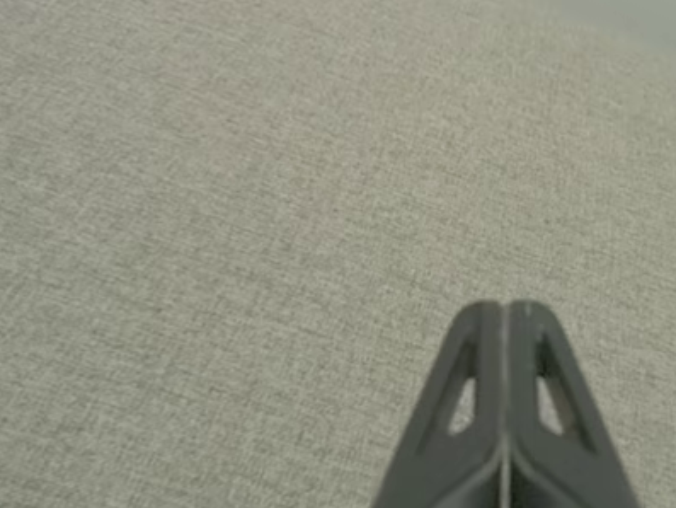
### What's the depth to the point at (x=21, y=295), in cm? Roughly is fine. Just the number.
21

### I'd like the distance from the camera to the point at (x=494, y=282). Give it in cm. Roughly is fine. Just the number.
24

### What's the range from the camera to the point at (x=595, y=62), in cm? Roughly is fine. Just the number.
37

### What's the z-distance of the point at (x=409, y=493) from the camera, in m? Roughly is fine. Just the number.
0.07

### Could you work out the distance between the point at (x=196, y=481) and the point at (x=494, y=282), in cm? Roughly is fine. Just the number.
10

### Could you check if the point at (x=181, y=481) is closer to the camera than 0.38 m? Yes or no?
yes

